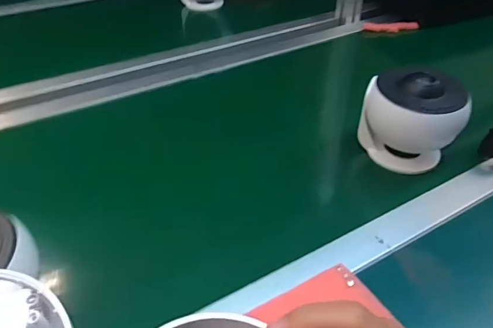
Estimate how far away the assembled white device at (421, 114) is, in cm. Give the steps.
Endpoints: (359, 119), (469, 119)
Actual span: about 14.2 cm
Span in the image = 469 - 359 = 110 px
Focal length: about 410 px
Depth = focal length * actual span / span in the image = 410 * 14.2 / 110 = 52.9 cm
